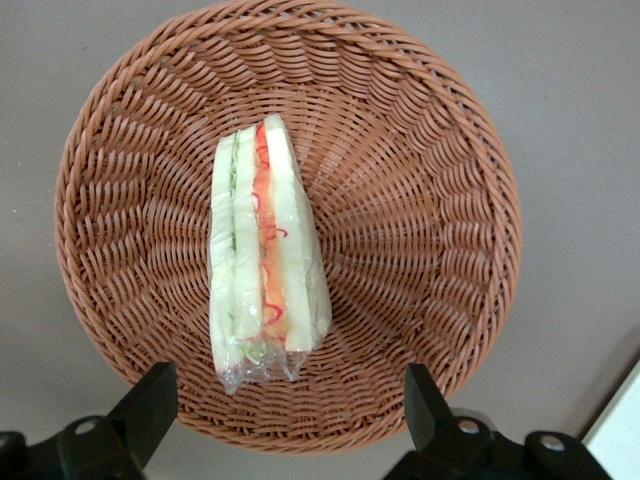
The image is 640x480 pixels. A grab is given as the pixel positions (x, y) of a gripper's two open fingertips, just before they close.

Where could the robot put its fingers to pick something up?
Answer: [[192, 314], [339, 250]]

